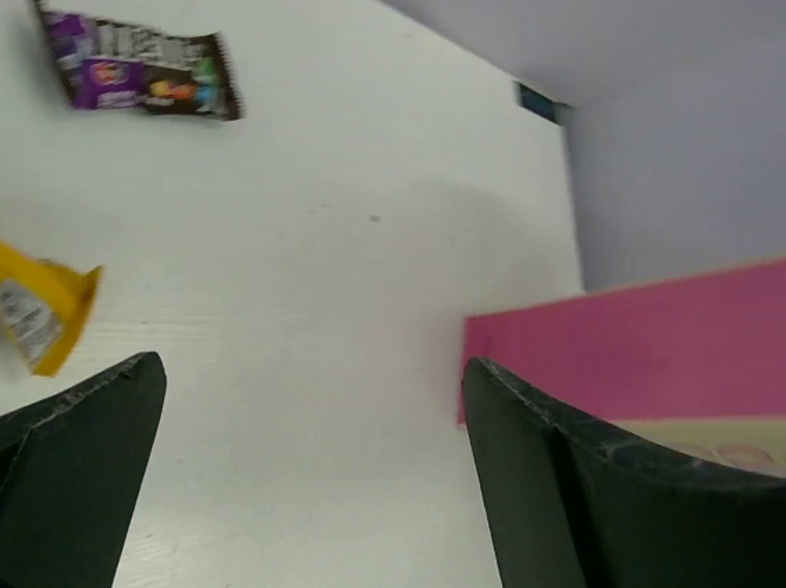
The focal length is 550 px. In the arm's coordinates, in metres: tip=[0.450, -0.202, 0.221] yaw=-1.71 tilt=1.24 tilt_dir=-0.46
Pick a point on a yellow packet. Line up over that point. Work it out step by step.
Yellow packet: at (42, 300)
Where the gripper would land: (72, 395)
Gap right in the picture ≈ -0.032 m
Gap up in the picture ≈ 0.040 m
Picture right, in the arm's axes = (cos(yaw), sin(yaw)) = (cos(-1.71), sin(-1.71)) = (-0.139, -0.990)
Picture up, in the arm's axes = (-sin(yaw), cos(yaw)) = (0.990, -0.139)
Move = gap right × picture right + gap up × picture up = -0.032 × (-0.139, -0.990) + 0.040 × (0.990, -0.139) = (0.044, 0.026) m
Target = tip + move = (0.450, -0.202) + (0.044, 0.026) = (0.494, -0.176) m
Distance to move = √(0.044² + 0.026²) = 0.051 m
Lined up before the move (within 0.02 m)? 0.051 ≥ 0.02, so no
